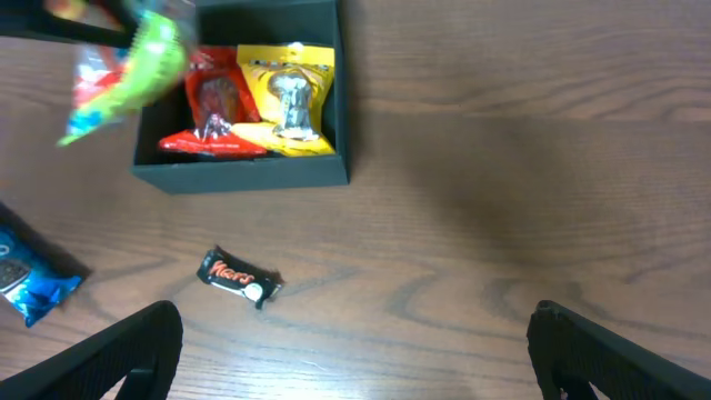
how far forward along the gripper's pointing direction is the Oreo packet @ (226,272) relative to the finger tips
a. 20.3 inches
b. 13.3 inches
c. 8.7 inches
c.
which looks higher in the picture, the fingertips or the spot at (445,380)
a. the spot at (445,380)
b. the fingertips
b.
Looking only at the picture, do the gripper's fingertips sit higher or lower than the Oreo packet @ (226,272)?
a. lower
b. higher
a.
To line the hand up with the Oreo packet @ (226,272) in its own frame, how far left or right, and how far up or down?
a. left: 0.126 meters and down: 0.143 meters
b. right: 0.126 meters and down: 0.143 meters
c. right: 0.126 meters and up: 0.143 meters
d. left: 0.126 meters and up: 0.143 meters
a.
